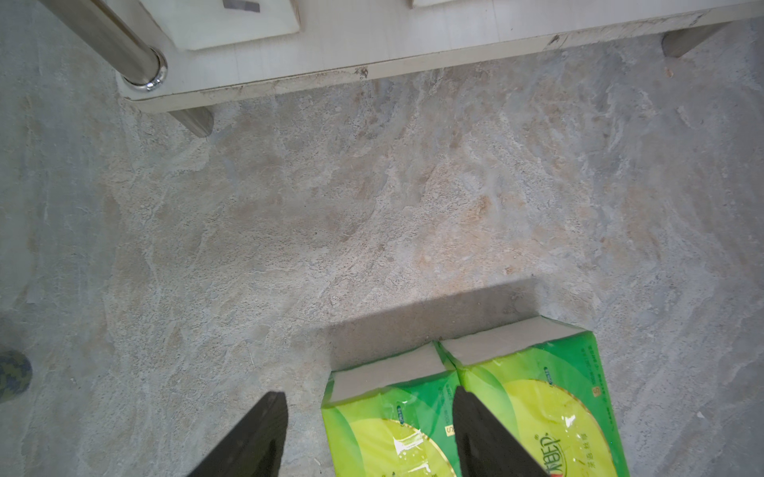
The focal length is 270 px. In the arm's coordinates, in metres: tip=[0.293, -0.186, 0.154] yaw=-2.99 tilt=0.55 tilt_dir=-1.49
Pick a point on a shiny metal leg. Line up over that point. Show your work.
Shiny metal leg: pixel (197, 118)
Where the gripper would land: (366, 321)
Error right in the image: about -0.141 m
Error up in the image: about 0.162 m
Image right, in the arm's axes = (cos(yaw), sin(yaw)) = (cos(-2.99), sin(-2.99)) = (-0.989, -0.151)
Image up, in the arm's axes = (-sin(yaw), cos(yaw)) = (0.151, -0.989)
Move = error right * image right + error up * image up = -0.141 * (-0.989, -0.151) + 0.162 * (0.151, -0.989) = (0.164, -0.139) m
Target = tip + move = (0.293, -0.186) + (0.164, -0.139) = (0.457, -0.325) m
Distance to move = sqrt(0.164^2 + (-0.139)^2) = 0.215 m
Lined up before moving (within 0.02 m)? 0.215 >= 0.02, so no
